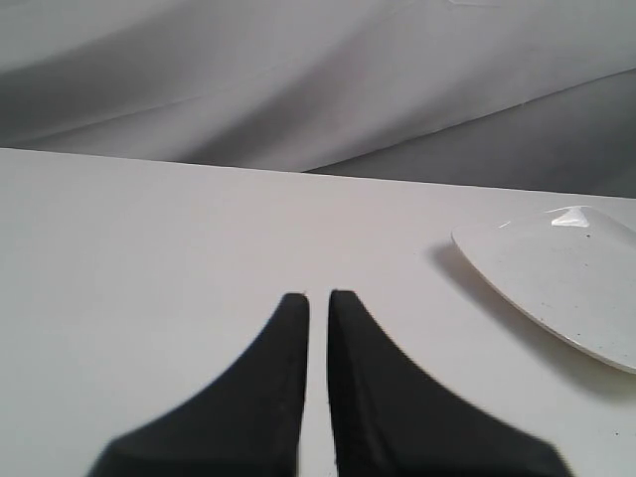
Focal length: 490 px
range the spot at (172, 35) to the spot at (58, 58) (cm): 17.2
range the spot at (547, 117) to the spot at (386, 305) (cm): 55.7
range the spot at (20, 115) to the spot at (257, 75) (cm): 38.0
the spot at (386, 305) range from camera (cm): 42.3
